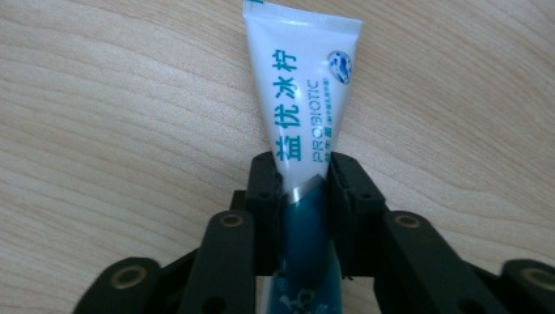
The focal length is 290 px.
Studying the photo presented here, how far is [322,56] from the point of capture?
8.8 cm

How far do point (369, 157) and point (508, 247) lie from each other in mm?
71

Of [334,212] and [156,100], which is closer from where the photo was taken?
[334,212]

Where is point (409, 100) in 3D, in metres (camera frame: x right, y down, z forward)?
(0.057, -0.024, 0.122)

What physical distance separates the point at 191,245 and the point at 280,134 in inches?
2.46

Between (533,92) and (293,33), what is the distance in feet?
0.38

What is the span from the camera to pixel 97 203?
11.4 cm

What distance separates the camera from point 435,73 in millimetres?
123

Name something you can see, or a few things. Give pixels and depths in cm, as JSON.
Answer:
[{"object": "white-and-teal toothpaste tube", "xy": [301, 98], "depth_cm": 8.6}]

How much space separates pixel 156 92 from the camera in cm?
11.8

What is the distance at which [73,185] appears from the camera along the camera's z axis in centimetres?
11.4

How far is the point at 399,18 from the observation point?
124 mm

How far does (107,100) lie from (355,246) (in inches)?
4.35

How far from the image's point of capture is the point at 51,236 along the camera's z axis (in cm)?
11.3

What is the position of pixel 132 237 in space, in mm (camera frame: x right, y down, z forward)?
(-58, 32, 114)

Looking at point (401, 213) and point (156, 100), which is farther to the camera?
point (156, 100)

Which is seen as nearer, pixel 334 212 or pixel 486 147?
pixel 334 212

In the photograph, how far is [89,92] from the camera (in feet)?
0.38
